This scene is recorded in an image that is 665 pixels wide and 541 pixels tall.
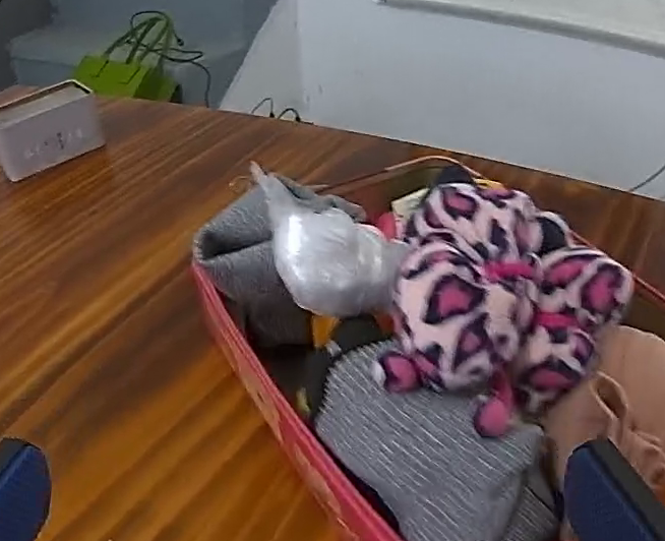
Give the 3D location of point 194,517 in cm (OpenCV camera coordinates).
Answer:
(-6.1, 11.1, 26.1)

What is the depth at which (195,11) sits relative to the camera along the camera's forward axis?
1.528m

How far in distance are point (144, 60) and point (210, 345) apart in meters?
1.223

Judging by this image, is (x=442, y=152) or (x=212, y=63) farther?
(x=212, y=63)

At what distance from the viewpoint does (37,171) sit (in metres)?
0.561

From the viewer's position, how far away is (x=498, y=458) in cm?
17.4

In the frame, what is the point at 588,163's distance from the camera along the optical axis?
1289 mm

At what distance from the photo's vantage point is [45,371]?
342 mm

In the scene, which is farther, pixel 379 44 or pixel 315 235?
pixel 379 44

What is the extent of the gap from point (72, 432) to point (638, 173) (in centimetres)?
125.1

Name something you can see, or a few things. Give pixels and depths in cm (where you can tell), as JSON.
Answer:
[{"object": "grey knit cloth", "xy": [429, 464], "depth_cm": 18.3}, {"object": "green bag", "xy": [134, 67], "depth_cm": 131.7}, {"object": "pink leopard plush toy", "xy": [490, 301], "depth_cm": 19.2}, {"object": "clear plastic bag", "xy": [327, 250]}, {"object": "small grey box", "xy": [43, 138], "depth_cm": 55.2}, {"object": "red basket", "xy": [297, 454]}]

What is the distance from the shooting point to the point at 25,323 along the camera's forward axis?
378 millimetres

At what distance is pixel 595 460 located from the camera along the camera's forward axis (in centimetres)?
9.9

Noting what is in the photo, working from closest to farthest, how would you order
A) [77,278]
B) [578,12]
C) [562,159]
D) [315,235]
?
[315,235]
[77,278]
[578,12]
[562,159]

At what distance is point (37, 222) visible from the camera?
487mm

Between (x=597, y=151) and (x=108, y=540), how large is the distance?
127.7 cm

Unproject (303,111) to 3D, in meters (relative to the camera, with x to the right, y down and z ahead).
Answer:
(-0.081, -0.452, 1.744)

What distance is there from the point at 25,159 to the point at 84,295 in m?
0.234
